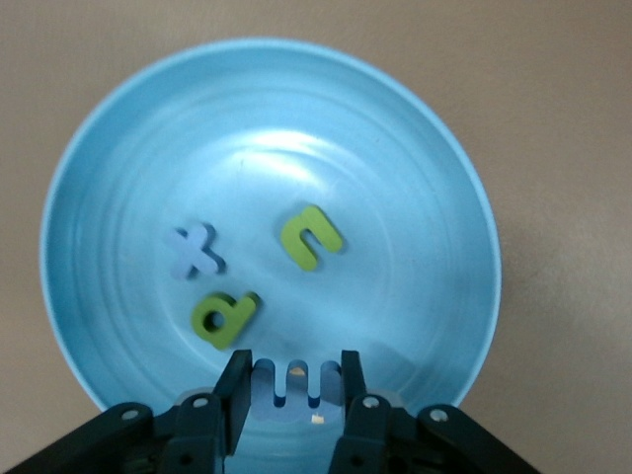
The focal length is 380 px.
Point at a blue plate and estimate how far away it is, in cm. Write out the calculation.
Location: (233, 135)
Endpoints: (62, 158), (487, 349)
Size in the image = sqrt((487 - 62)^2 + (349 - 158)^2) = 466 px
Physical size ≈ 19.6 cm
Depth = focal length * physical size / size in the image = 380 * 19.6 / 466 = 16.0 cm
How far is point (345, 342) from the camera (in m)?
0.19
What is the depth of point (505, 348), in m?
0.19
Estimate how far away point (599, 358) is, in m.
0.18
